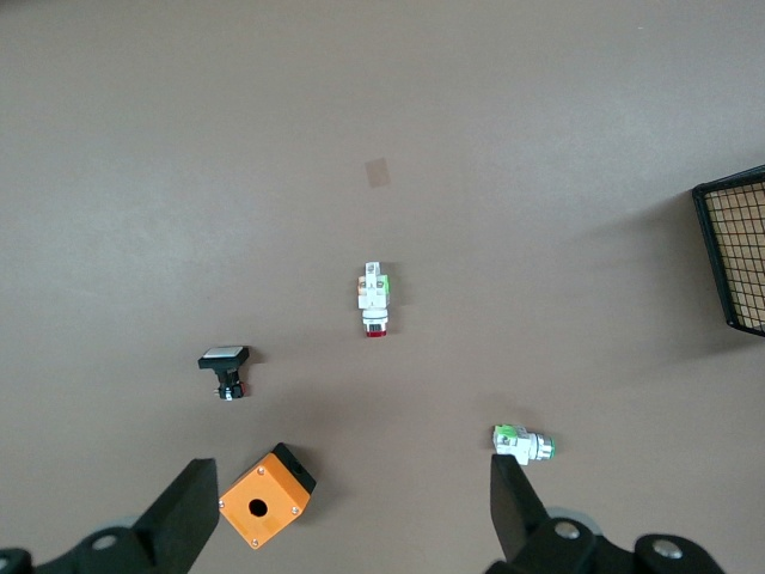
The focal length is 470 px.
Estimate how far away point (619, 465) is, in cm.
53.1
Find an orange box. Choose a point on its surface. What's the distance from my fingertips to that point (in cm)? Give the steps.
Where the fingertips would meet: at (357, 467), depth ~ 16.4 cm
Orange box: at (267, 494), depth ~ 51.1 cm
Forward = object depth - fingertip depth = 51.1 - 16.4 = 34.7 cm
Right of the fingertips ~ -12.2 cm
Down from the fingertips ~ 16.2 cm
Total distance = sqrt(forward**2 + right**2 + down**2) = sqrt(34.7**2 + (-12.2)**2 + 16.2**2) = 40.2 cm
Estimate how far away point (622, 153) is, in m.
0.49
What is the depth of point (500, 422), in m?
0.54
